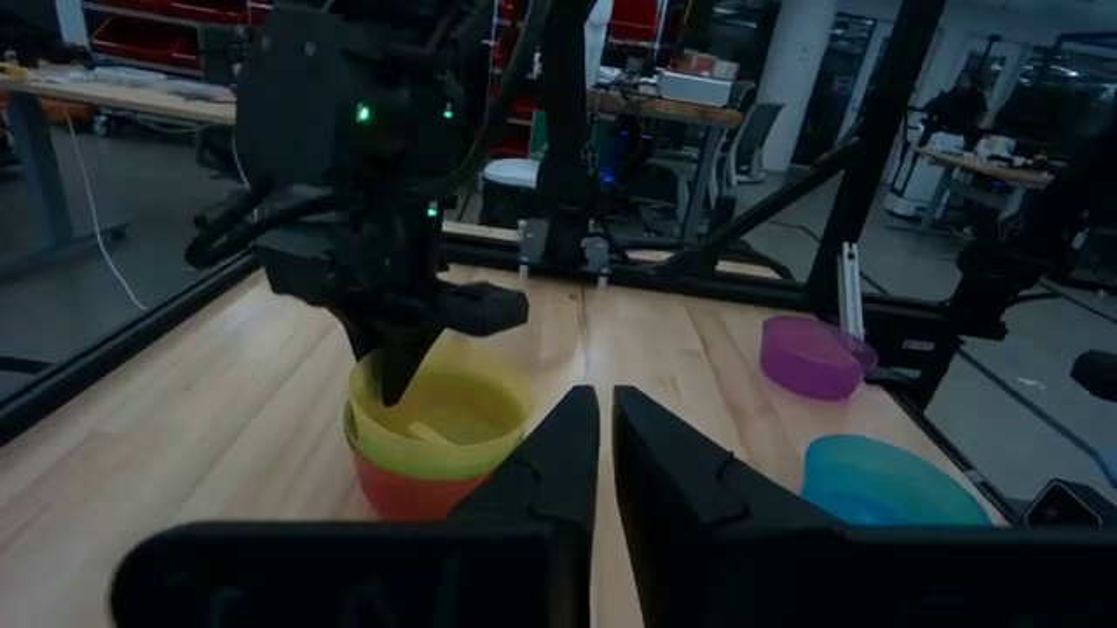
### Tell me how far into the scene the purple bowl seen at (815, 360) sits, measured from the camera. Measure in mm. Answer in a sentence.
In this image, the depth of the purple bowl seen at (815, 360) is roughly 567 mm.

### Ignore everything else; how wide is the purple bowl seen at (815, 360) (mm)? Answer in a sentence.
To fit around the purple bowl seen at (815, 360), the fingers should spread 105 mm.

